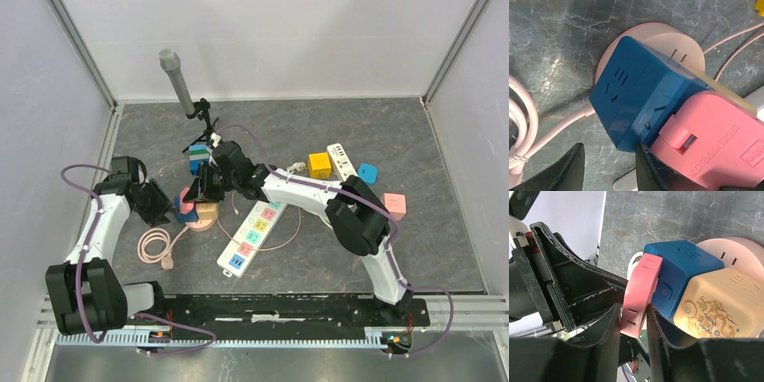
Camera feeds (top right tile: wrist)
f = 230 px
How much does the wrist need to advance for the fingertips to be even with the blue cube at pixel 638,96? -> Approx. 13 mm.
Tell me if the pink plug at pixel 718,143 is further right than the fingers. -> Yes
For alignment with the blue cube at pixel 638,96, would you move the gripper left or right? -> Right for the blue cube at pixel 638,96.
